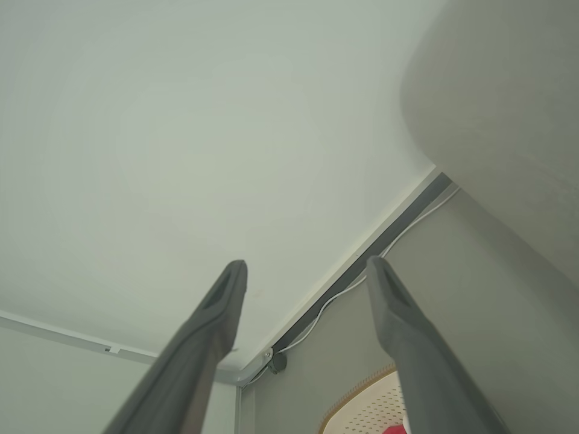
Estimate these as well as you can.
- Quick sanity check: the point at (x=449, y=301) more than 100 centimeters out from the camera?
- no
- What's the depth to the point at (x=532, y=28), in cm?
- approx. 23.1 centimeters
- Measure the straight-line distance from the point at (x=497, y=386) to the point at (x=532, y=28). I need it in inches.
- approx. 19.1 inches
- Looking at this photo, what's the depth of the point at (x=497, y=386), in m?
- approx. 0.430 meters
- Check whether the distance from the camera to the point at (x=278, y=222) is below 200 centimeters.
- yes
